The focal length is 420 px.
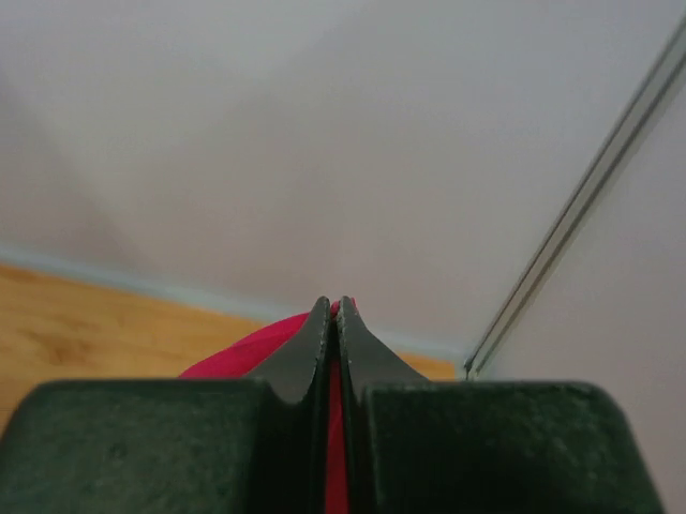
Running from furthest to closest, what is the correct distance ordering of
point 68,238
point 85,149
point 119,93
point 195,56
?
1. point 68,238
2. point 85,149
3. point 119,93
4. point 195,56

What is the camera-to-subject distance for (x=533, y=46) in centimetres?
49.9

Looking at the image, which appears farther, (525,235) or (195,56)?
(525,235)

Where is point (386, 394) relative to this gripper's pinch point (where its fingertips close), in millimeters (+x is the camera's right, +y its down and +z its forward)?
(5, -8, -112)

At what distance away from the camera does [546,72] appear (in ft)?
1.688

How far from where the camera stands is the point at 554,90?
20.72 inches

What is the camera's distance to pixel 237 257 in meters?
0.744

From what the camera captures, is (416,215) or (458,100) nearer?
(458,100)

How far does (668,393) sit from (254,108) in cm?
59.0

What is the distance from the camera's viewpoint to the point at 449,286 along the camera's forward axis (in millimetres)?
736

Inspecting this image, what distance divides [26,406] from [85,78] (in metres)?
0.688

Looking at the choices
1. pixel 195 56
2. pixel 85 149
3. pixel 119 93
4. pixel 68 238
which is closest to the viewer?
pixel 195 56

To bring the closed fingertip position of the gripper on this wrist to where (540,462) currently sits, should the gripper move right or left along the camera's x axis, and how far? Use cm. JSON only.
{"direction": "right", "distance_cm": 1.6}

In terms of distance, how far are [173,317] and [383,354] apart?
2.455 ft

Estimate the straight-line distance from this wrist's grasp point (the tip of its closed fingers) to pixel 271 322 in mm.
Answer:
676

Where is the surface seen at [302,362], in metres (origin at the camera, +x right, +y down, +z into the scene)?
(-0.008, 0.023, 0.089)

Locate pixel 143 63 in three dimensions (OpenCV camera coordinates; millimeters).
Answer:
(-265, -260, 557)

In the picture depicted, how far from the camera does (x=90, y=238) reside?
2.470ft

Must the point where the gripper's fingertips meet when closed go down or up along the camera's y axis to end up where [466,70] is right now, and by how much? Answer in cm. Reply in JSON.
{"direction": "up", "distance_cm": 25.5}

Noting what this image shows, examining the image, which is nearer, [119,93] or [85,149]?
[119,93]

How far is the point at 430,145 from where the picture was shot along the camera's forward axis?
23.09 inches

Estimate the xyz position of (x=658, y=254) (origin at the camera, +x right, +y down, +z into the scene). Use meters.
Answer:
(0.359, -0.001, 0.459)

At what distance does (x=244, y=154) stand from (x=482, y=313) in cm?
50.4

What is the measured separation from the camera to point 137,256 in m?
0.768

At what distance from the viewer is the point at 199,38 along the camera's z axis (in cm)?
53.2

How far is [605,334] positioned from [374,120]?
407mm
